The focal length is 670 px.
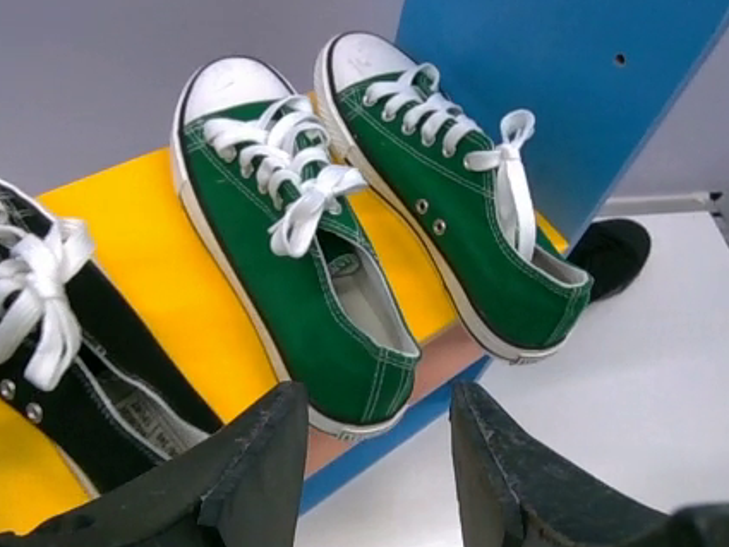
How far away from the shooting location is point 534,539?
0.064 meters

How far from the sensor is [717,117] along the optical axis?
76.7 cm

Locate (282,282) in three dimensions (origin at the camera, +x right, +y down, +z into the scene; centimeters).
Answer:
(-4.1, 0.5, 34.5)

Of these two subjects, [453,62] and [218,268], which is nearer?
[218,268]

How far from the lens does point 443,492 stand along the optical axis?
617 millimetres

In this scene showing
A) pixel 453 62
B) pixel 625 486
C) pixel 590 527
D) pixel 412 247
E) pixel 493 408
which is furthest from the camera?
pixel 625 486

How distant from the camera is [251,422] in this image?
0.114 m

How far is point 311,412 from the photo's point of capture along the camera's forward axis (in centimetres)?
32.9

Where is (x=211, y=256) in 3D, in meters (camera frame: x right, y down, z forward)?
(-0.087, -0.009, 0.393)

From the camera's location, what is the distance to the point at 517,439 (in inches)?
3.99

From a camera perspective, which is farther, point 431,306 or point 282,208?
point 431,306

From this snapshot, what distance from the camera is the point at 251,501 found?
3.99 inches

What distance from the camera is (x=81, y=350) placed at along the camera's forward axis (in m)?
0.285

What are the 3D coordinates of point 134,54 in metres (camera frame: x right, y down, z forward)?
(-0.176, -0.168, 0.538)

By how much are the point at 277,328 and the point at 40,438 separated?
120mm

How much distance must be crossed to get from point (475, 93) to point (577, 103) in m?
0.084

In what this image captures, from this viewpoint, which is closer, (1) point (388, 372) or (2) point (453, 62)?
(1) point (388, 372)

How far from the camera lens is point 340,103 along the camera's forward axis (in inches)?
17.15

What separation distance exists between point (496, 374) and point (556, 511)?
0.641m

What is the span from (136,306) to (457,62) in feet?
0.850

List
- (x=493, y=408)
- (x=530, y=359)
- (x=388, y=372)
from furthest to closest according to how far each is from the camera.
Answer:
1. (x=530, y=359)
2. (x=388, y=372)
3. (x=493, y=408)

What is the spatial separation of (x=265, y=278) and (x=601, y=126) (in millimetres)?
210

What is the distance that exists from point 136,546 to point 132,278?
0.335 meters
